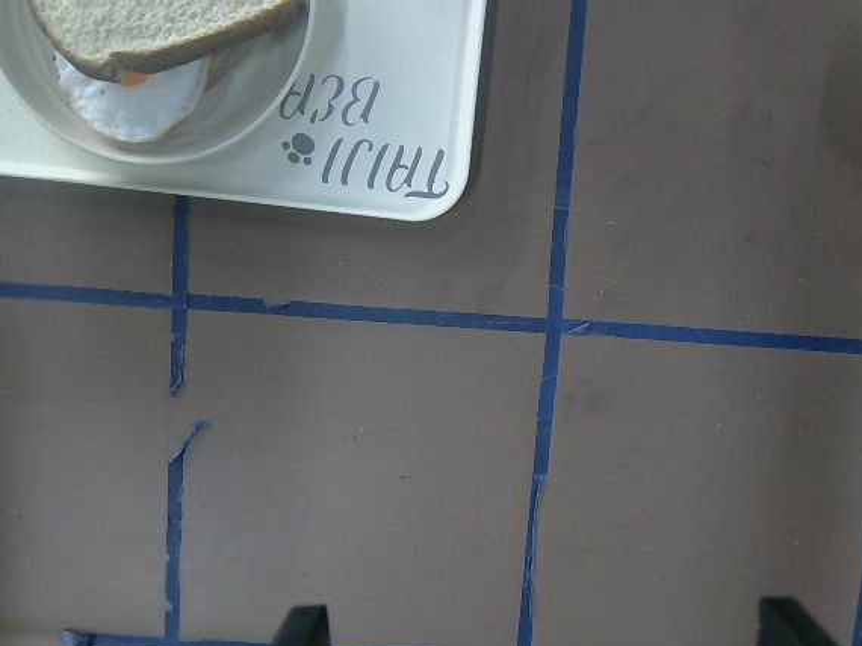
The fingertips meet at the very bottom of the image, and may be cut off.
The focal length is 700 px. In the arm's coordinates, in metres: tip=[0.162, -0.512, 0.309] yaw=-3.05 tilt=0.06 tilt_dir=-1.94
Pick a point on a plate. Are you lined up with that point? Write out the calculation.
Plate: at (257, 132)
Where the gripper would land: (495, 420)
Gap right in the image ≈ -0.147 m
Gap up in the image ≈ 0.189 m
Image right, in the arm's axes = (cos(yaw), sin(yaw)) = (cos(-3.05), sin(-3.05)) = (-0.996, -0.091)
Image up, in the arm's axes = (-sin(yaw), cos(yaw)) = (0.091, -0.996)
Move = gap right * image right + gap up * image up = -0.147 * (-0.996, -0.091) + 0.189 * (0.091, -0.996) = (0.164, -0.175) m
Target = tip + move = (0.162, -0.512) + (0.164, -0.175) = (0.326, -0.687) m
Length of the move = sqrt(0.164^2 + (-0.175)^2) = 0.240 m
Lined up (within 0.02 m)? 0.240 >= 0.02, so no
